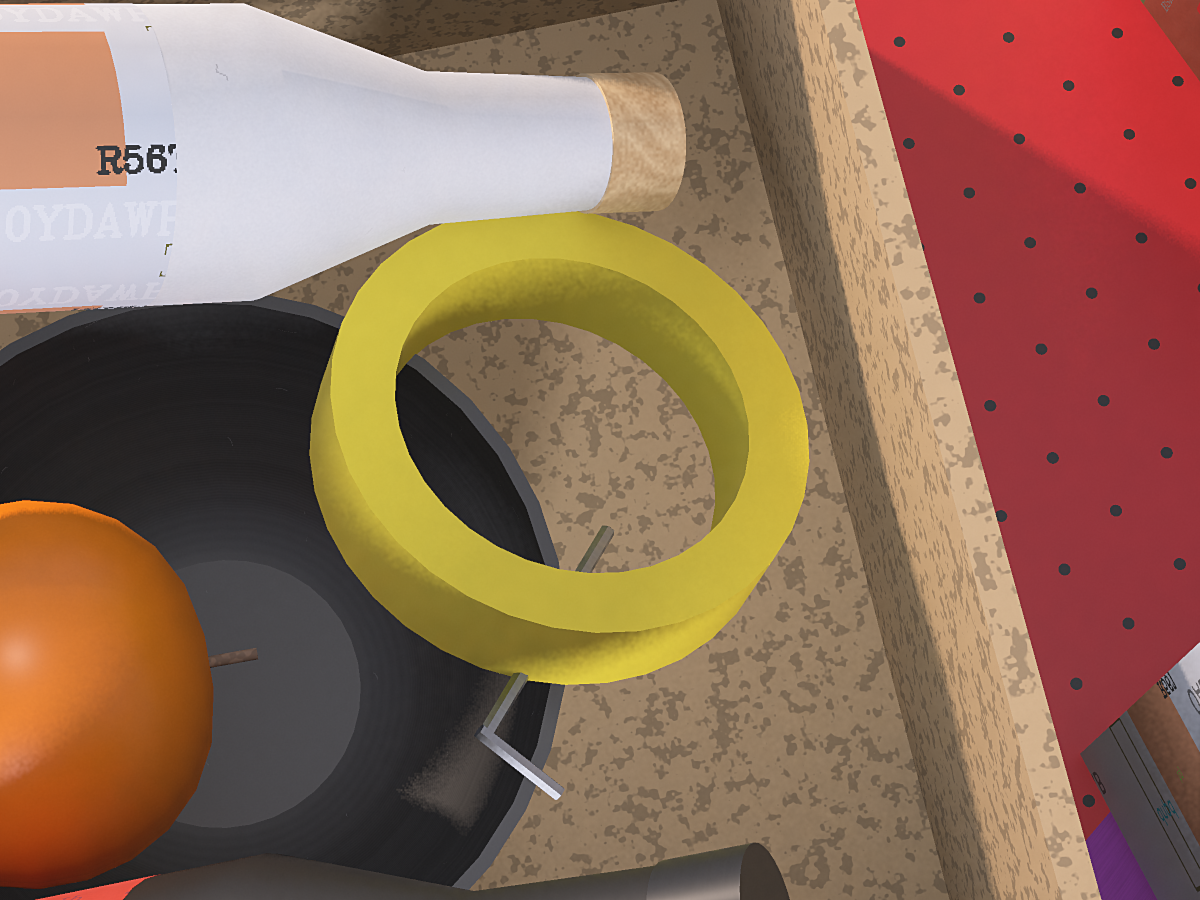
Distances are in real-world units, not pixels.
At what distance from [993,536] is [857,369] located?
0.083 meters

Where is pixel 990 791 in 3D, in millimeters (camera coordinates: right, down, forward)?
(78, 68, 539)

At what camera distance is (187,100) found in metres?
0.514

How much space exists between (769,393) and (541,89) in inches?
3.16

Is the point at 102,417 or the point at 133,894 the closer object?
the point at 133,894

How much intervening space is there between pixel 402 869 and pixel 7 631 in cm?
11.0

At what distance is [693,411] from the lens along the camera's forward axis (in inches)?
23.44

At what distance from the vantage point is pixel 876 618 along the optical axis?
2.065ft

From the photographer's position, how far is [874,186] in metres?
0.534

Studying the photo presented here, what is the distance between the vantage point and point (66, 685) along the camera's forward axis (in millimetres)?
525

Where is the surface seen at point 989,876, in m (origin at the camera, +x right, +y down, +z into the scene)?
(0.081, 0.088, 0.559)

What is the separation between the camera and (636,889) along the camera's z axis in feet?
1.522

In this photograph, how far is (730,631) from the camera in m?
0.628

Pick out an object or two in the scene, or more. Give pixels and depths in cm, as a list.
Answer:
- bottle (279,152): 52.0 cm

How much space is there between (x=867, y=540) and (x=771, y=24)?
0.119 m

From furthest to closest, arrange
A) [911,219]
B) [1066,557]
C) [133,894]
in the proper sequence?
[1066,557]
[911,219]
[133,894]

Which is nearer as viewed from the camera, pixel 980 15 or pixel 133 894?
pixel 133 894

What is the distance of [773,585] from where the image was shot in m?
0.631
